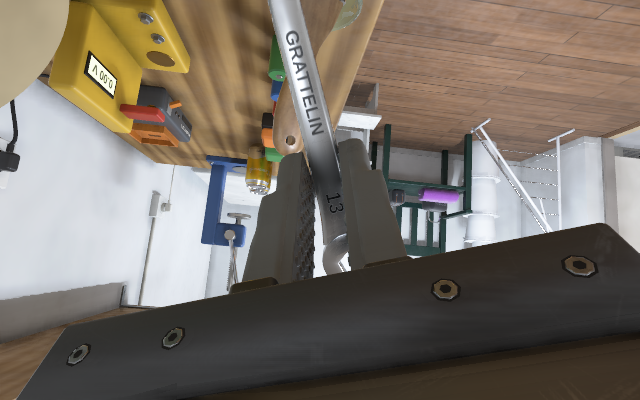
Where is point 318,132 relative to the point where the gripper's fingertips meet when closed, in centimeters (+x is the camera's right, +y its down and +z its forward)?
(-0.3, -1.3, -0.7)

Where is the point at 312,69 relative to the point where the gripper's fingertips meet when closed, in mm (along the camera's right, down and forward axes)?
(-6, -37, -14)

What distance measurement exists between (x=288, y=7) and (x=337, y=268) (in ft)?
0.368

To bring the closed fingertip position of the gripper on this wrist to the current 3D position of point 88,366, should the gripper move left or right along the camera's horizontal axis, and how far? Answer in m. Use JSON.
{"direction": "left", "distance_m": 0.046}

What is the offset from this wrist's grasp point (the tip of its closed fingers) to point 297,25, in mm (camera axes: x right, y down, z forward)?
(-11, -52, -19)

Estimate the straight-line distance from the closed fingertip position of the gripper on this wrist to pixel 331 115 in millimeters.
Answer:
609

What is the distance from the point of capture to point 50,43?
20.9 cm

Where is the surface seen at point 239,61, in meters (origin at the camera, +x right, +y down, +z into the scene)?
(-0.130, -0.224, 0.560)

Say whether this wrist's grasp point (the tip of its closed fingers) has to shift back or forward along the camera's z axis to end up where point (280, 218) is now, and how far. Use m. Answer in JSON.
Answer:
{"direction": "back", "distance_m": 0.042}

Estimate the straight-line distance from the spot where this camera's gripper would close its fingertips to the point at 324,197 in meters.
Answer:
0.014

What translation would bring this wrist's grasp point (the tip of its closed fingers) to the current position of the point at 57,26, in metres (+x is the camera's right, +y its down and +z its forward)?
(-0.162, -0.091, 0.059)

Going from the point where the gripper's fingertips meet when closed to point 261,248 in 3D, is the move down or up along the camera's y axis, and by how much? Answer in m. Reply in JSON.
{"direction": "down", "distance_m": 0.029}

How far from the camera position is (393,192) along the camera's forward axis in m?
3.023

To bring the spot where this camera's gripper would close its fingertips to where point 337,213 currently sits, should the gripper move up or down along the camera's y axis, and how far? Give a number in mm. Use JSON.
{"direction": "down", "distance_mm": 21}

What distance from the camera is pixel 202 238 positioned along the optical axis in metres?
1.128

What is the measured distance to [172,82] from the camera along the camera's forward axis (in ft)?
2.143

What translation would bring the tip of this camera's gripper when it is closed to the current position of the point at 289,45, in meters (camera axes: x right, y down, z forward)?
(-0.015, -0.046, -0.016)

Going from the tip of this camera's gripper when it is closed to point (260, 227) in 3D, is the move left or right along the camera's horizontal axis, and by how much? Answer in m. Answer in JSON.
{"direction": "left", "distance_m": 0.021}
